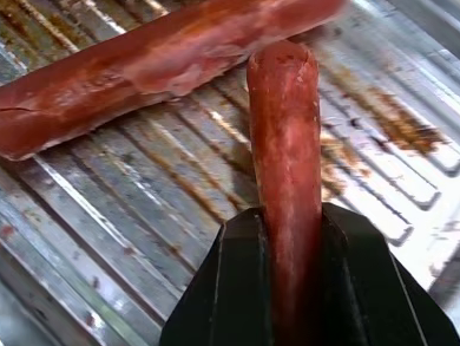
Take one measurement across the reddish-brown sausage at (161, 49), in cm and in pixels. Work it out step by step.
Physical span ≈ 1.9 cm
Opposite edges: (150, 23), (180, 95)
Apparent span = √((180 − 150)² + (95 − 23)²) = 78 px
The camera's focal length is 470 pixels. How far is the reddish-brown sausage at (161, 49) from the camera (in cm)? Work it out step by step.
Depth = focal length × physical span / apparent span = 470 × 1.9 / 78 = 11.4 cm
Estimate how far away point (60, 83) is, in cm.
10.4
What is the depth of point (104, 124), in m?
0.118
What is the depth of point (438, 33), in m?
0.145
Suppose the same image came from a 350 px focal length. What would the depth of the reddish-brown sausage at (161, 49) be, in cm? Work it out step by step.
Depth = focal length × physical span / apparent span = 350 × 1.9 / 78 = 8.5 cm
